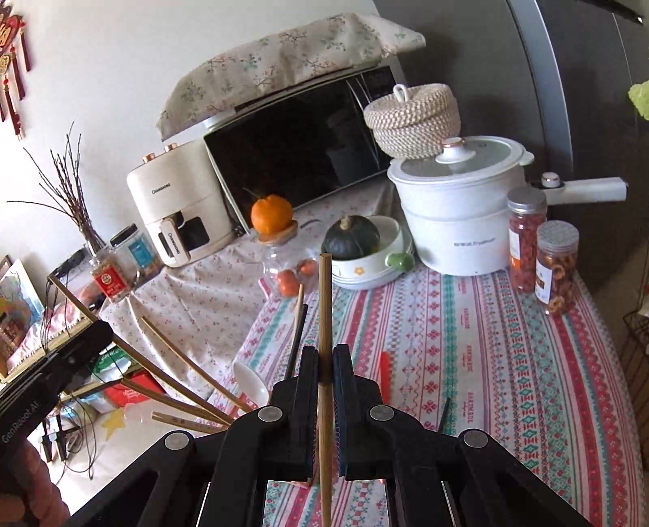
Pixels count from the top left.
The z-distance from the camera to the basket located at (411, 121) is 16.4 inches.
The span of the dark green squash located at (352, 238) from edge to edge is 3.9 inches.
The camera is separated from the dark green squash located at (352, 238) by 20.4 inches.
